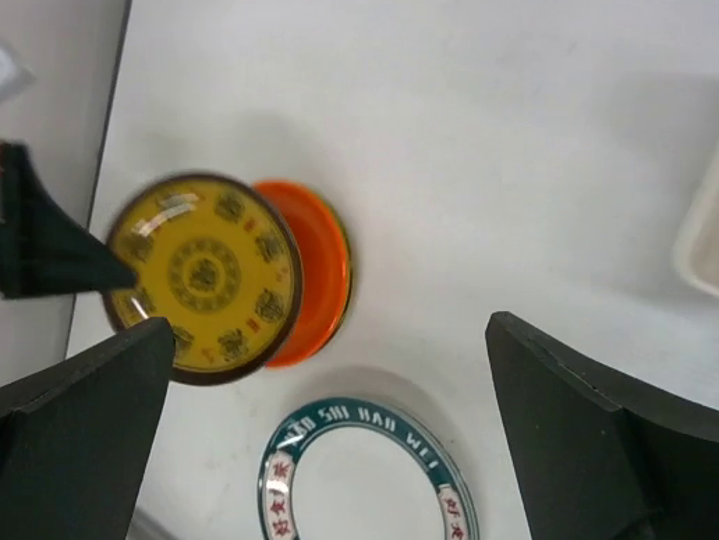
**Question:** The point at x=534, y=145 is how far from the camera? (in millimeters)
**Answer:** 364mm

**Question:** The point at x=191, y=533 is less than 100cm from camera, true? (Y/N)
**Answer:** Y

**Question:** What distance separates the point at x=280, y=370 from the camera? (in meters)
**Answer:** 0.472m

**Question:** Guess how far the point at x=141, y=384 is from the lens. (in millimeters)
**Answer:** 126mm

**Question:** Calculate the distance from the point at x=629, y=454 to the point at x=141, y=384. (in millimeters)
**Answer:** 100mm

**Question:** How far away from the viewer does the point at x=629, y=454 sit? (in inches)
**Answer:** 3.0in

